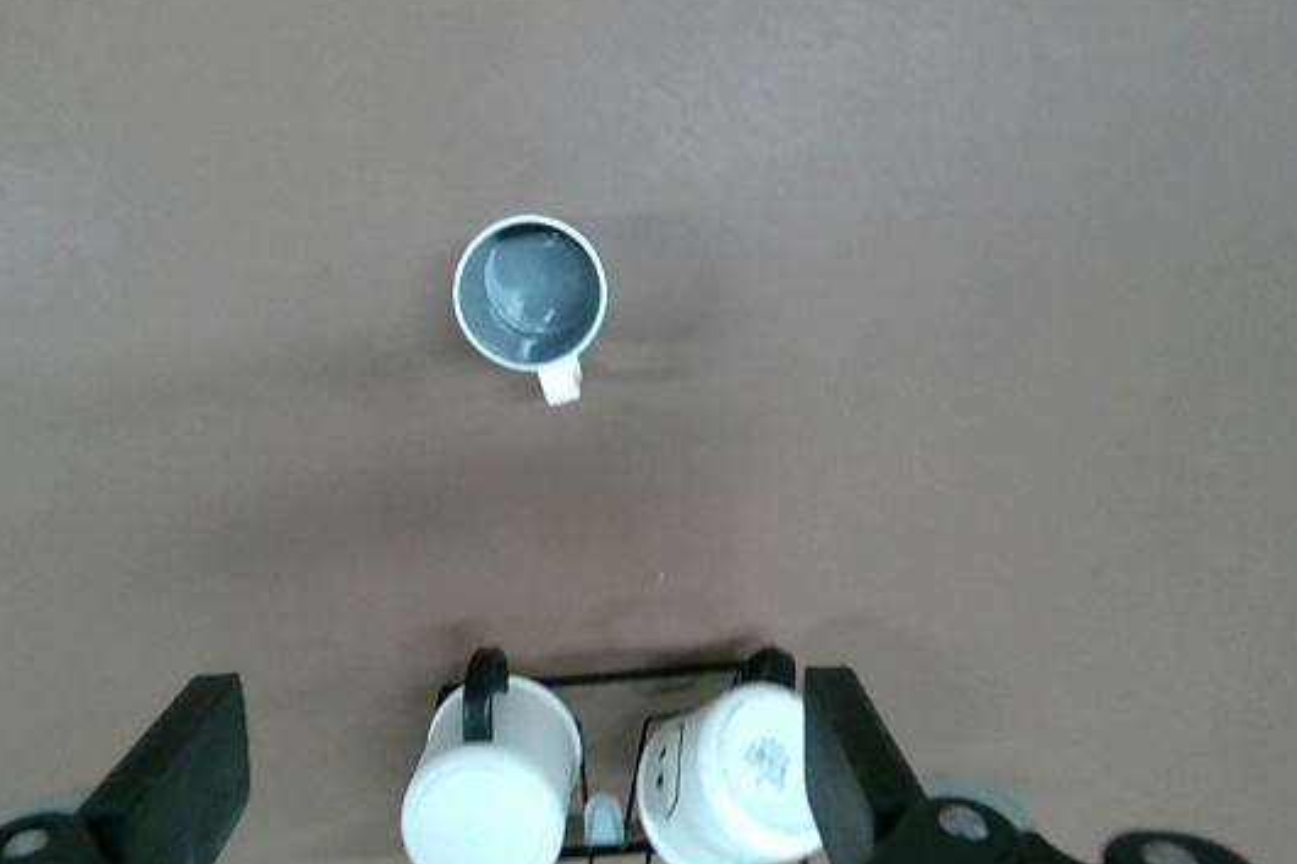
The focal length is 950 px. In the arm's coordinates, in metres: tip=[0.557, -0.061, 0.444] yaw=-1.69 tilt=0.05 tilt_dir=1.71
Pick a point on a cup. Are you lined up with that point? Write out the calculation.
Cup: at (488, 801)
Spot straight below the gripper: (601, 345)
Offset right in the image ≈ -0.056 m
Offset up in the image ≈ -0.216 m
Image right, in the arm's axes = (cos(yaw), sin(yaw)) = (cos(-1.69), sin(-1.69)) = (-0.119, -0.993)
Image up, in the arm's axes = (-sin(yaw), cos(yaw)) = (0.993, -0.119)
Move = offset right × image right + offset up × image up = -0.056 × (-0.119, -0.993) + (-0.216) × (0.993, -0.119) = (-0.208, 0.081) m
Target = tip + move = (0.557, -0.061) + (-0.208, 0.081) = (0.349, 0.020) m
Length of the move = √((-0.208)² + 0.081²) = 0.223 m
Lined up (within 0.02 m)? 0.223 ≥ 0.02, so no
